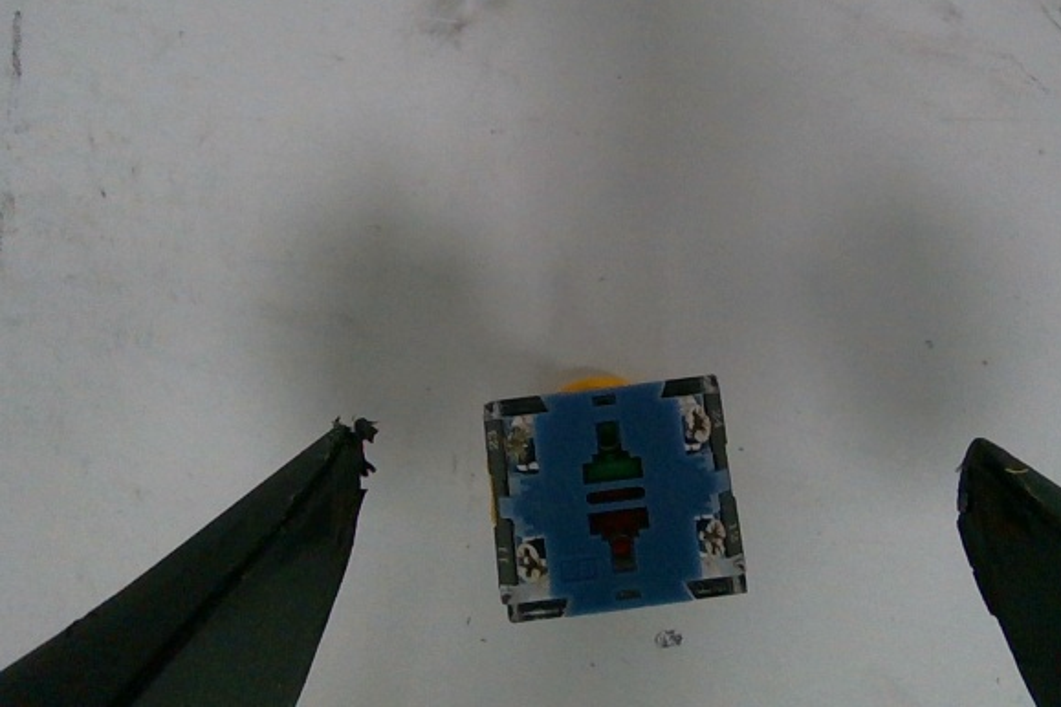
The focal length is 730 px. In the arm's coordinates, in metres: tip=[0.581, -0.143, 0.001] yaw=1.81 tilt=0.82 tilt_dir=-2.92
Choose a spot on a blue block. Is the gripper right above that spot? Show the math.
Blue block: pixel (616, 495)
Where the gripper would land: (651, 431)
Offset right in the image ≈ -0.004 m
Offset up in the image ≈ -0.008 m
Image right, in the arm's axes = (cos(yaw), sin(yaw)) = (cos(1.81), sin(1.81)) = (-0.237, 0.972)
Image up, in the arm's axes = (-sin(yaw), cos(yaw)) = (-0.972, -0.237)
Move = offset right × image right + offset up × image up = -0.004 × (-0.237, 0.972) + (-0.008) × (-0.972, -0.237) = (0.009, -0.002) m
Goal = tip + move = (0.581, -0.143) + (0.009, -0.002) = (0.590, -0.145) m
Length of the move = √(0.009² + (-0.002)²) = 0.009 m
Lined up (within 0.02 m)? 0.009 < 0.02, so yes
